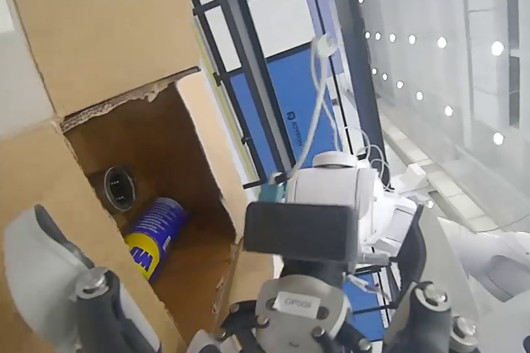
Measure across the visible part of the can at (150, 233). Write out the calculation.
Physical size ≈ 5.2 cm
Edges: (135, 224), (170, 246)
Size in the image = √((170 − 135)² + (246 − 224)²) = 41 px
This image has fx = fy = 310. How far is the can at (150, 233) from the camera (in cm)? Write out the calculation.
Depth = focal length × physical size / size in the image = 310 × 5.2 / 41 = 39.3 cm
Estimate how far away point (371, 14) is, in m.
5.939
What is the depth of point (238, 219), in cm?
43.5
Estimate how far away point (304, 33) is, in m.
2.743
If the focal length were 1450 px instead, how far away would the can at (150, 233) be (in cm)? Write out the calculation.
Depth = focal length × physical size / size in the image = 1450 × 5.2 / 41 = 183.9 cm
